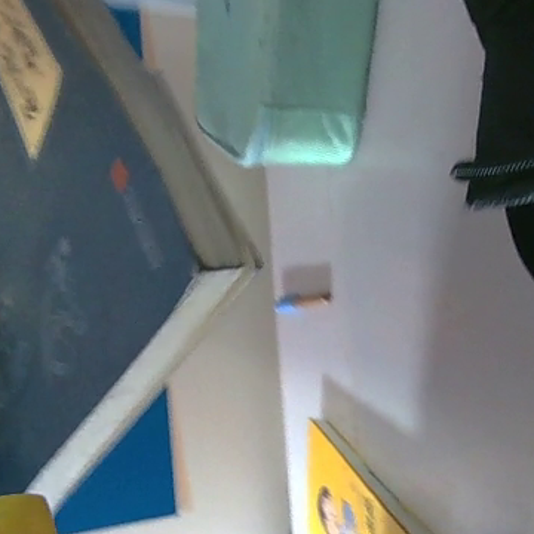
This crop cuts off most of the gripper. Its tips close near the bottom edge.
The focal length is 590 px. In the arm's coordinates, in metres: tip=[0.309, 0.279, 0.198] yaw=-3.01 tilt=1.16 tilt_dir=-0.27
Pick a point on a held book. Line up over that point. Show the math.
Held book: pixel (58, 229)
Where the gripper would land: right of the picture
Error right in the picture ~ -0.085 m
Error up in the picture ~ 0.051 m
Picture right, in the arm's axes = (cos(yaw), sin(yaw)) = (cos(-3.01), sin(-3.01)) = (-0.991, -0.131)
Picture up, in the arm's axes = (-sin(yaw), cos(yaw)) = (0.131, -0.991)
Move = error right * picture right + error up * picture up = -0.085 * (-0.991, -0.131) + 0.051 * (0.131, -0.991) = (0.091, -0.039) m
New position = tip + move = (0.309, 0.279) + (0.091, -0.039) = (0.400, 0.240) m
Distance to move = sqrt(0.091**2 + (-0.039)**2) = 0.099 m
Lined up to begin with (within 0.02 m)? 0.099 >= 0.02, so no
